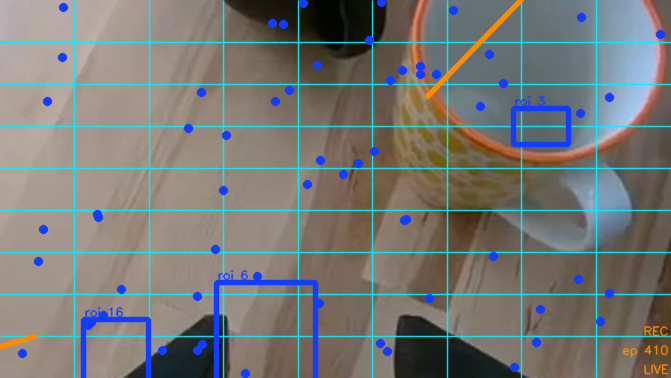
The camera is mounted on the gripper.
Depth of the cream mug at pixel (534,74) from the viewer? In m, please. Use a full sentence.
From the viewpoint of this photo, the cream mug at pixel (534,74) is 0.29 metres away.

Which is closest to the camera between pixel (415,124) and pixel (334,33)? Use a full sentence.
Of pixel (415,124) and pixel (334,33), the one in front from the camera's view is pixel (415,124).

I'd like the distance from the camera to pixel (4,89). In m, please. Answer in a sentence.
The distance between the camera and pixel (4,89) comes out to 0.31 metres.

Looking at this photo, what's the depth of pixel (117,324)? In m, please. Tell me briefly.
The distance between the lens and pixel (117,324) is 0.28 metres.

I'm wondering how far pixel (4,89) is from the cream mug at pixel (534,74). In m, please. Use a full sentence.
A straight line from the cream mug at pixel (534,74) to pixel (4,89) would be 0.27 metres long.

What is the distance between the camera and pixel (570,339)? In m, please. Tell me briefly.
Pixel (570,339) appears at a camera distance of 0.30 metres.

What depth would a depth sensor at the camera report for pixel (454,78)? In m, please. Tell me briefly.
Pixel (454,78) appears at a camera distance of 0.31 metres.

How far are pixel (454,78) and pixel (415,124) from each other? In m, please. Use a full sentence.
The vector from pixel (454,78) to pixel (415,124) has a length of 0.08 metres.

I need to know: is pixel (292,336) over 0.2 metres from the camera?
Yes.

